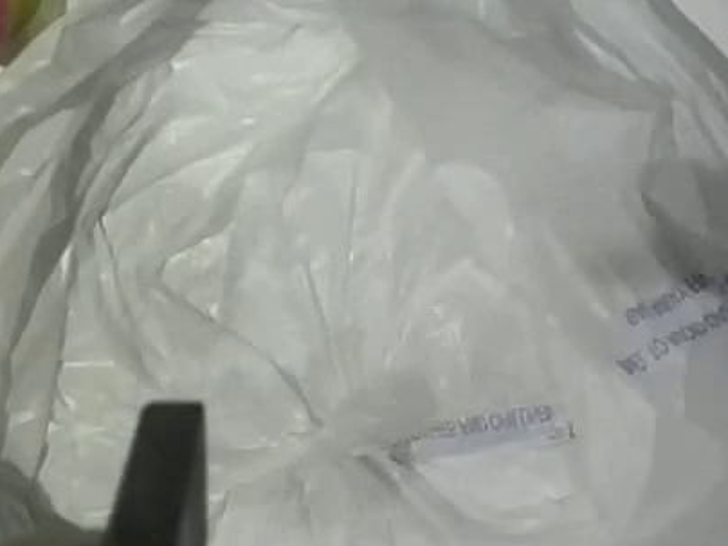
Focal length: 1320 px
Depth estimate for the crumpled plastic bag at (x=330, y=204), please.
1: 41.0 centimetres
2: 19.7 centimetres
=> 1: 41.0 centimetres
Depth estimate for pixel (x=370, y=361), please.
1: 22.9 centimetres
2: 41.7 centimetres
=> 2: 41.7 centimetres
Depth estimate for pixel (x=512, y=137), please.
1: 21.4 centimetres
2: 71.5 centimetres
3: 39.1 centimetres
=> 3: 39.1 centimetres
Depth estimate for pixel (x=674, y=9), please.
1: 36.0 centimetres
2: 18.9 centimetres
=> 1: 36.0 centimetres
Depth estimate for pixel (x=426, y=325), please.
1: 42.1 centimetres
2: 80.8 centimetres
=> 1: 42.1 centimetres
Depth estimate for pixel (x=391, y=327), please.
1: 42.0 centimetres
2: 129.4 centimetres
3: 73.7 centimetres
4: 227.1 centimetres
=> 1: 42.0 centimetres
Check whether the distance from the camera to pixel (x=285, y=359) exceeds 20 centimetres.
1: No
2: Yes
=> 2: Yes
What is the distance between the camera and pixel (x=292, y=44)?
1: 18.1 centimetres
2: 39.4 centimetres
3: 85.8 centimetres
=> 2: 39.4 centimetres
